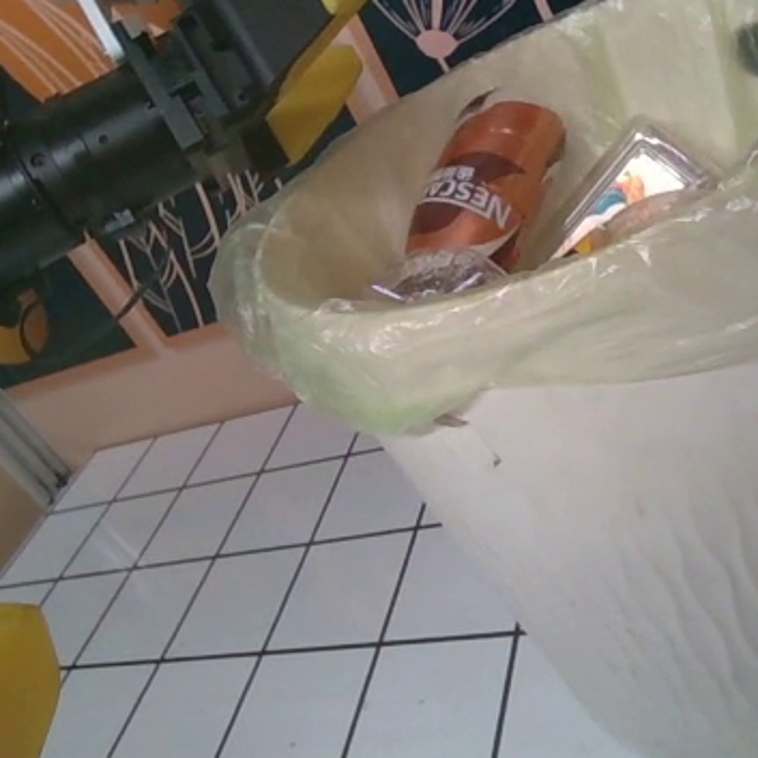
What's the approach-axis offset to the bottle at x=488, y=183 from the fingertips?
315 mm.
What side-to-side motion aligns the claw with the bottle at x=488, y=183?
Right by 18 mm.
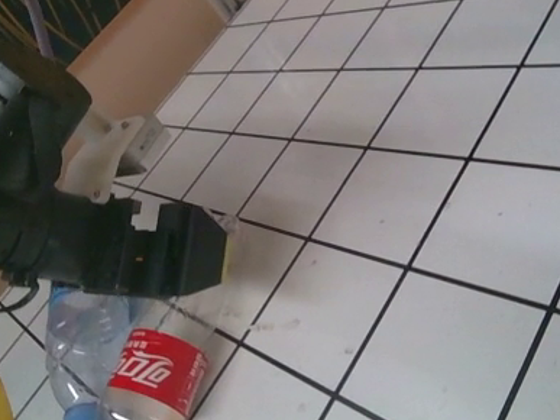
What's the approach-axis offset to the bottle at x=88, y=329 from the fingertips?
306 mm.
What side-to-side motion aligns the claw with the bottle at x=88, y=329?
Left by 157 mm.
